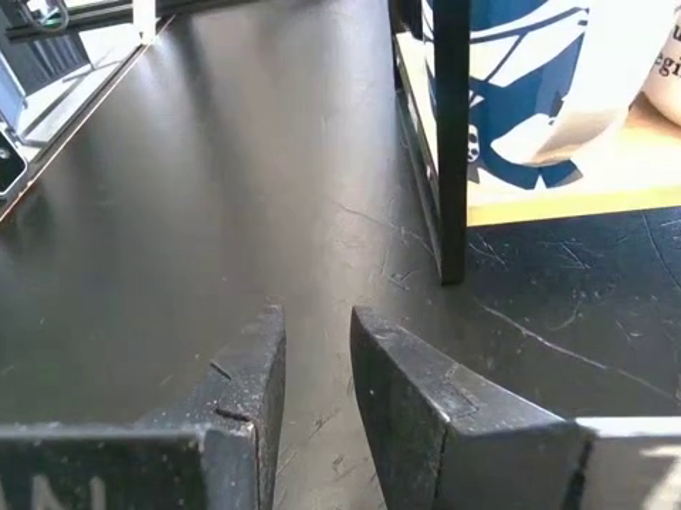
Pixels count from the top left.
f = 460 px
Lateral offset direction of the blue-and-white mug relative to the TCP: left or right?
right
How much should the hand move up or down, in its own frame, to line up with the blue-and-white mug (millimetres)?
up 65
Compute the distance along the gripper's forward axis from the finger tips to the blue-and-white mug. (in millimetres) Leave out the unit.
60
